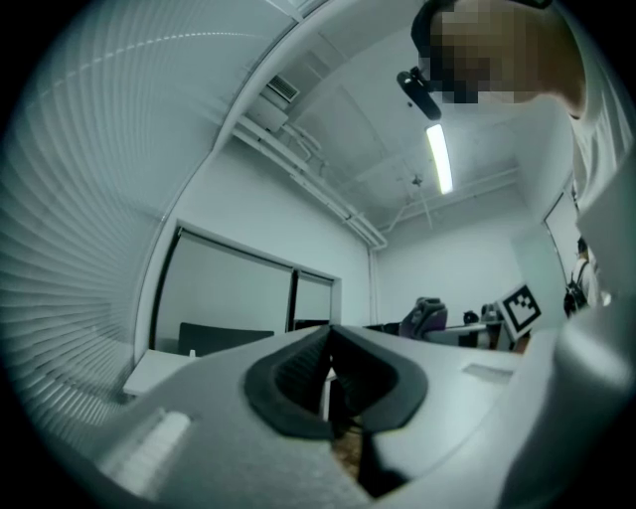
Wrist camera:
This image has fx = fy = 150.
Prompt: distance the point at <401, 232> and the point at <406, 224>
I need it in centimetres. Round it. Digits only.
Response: 25

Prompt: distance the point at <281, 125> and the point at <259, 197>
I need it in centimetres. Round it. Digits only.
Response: 94

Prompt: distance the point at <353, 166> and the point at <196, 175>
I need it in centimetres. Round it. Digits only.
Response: 249

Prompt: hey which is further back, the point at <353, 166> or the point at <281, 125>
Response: point at <353, 166>

